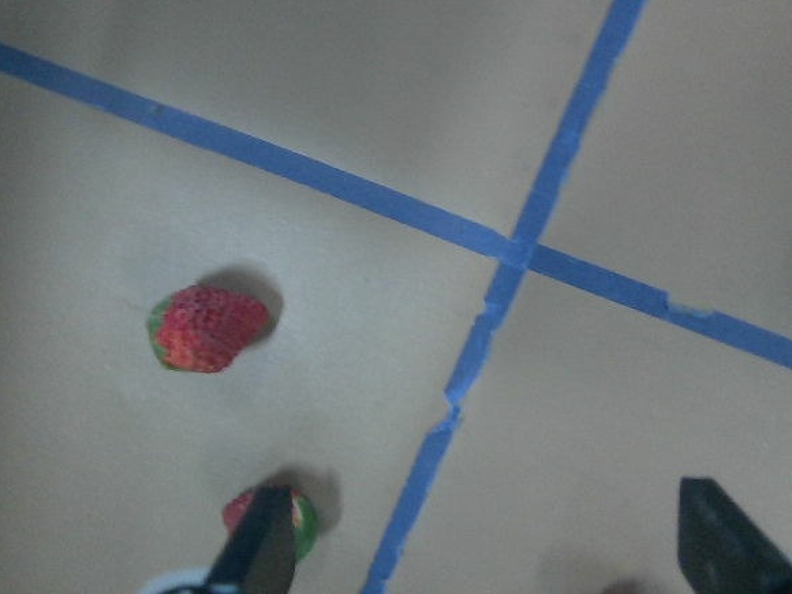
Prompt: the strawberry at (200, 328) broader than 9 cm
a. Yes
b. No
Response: b.

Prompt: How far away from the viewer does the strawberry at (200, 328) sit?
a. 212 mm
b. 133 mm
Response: a.

